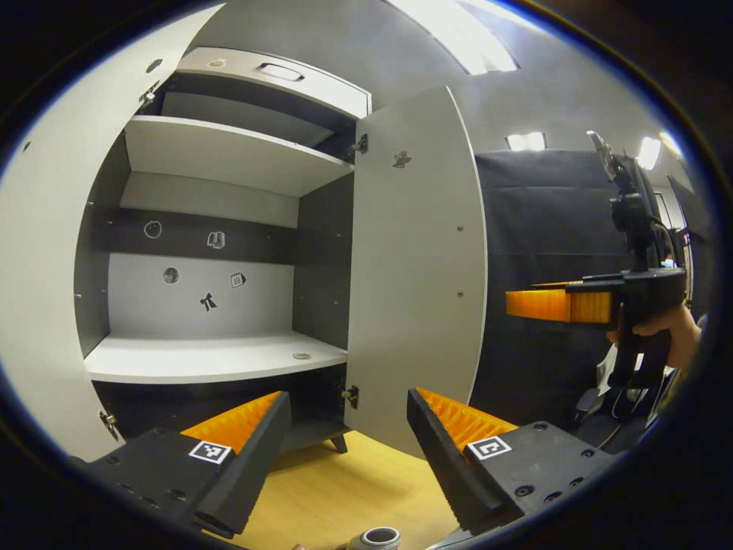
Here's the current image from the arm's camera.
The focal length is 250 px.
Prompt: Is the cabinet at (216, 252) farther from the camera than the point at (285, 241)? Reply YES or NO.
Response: NO

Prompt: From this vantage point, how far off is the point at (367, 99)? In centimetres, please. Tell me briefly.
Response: Seen from the camera, the point at (367, 99) lies at a depth of 48.6 centimetres.

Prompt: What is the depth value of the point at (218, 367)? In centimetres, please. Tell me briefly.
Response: The distance between the lens and the point at (218, 367) is 30.3 centimetres.

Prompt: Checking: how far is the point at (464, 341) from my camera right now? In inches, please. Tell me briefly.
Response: The range from the camera to the point at (464, 341) is 11.8 inches.

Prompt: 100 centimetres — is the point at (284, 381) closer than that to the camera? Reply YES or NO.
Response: YES

